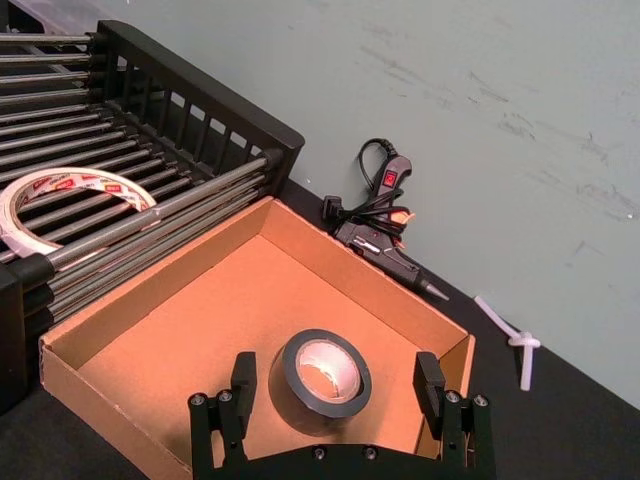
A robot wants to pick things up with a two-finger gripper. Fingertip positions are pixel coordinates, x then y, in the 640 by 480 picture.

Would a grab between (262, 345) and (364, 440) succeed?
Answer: Yes

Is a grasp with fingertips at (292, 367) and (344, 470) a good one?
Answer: No

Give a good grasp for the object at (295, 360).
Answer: [[265, 346], [365, 431]]

